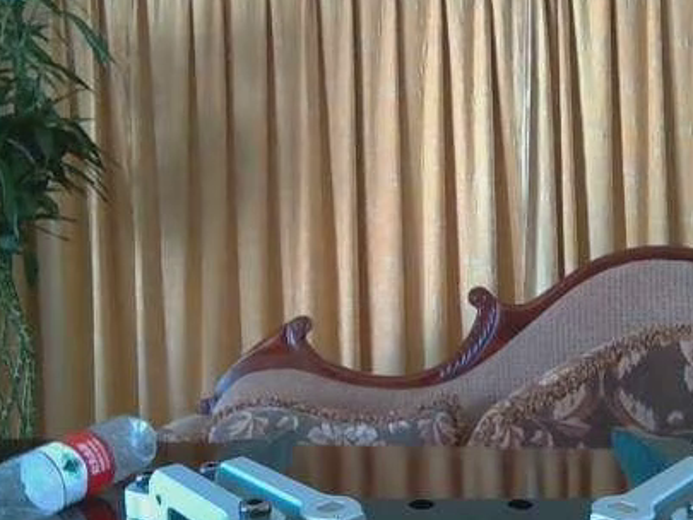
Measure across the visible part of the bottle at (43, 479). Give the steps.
Real size: about 6.5 cm
Edge pixels: (31, 450), (57, 513)
Size in the image = sqrt((57 - 31)^2 + (513 - 450)^2) = 68 px
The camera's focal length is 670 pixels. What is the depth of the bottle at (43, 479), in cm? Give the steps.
Distance = focal length * real size / size in the image = 670 * 6.5 / 68 = 64.0 cm
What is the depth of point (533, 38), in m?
2.477
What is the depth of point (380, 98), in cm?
256.3
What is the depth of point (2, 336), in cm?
209.4
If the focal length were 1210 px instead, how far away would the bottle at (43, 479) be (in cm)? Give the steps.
Distance = focal length * real size / size in the image = 1210 * 6.5 / 68 = 115.7 cm
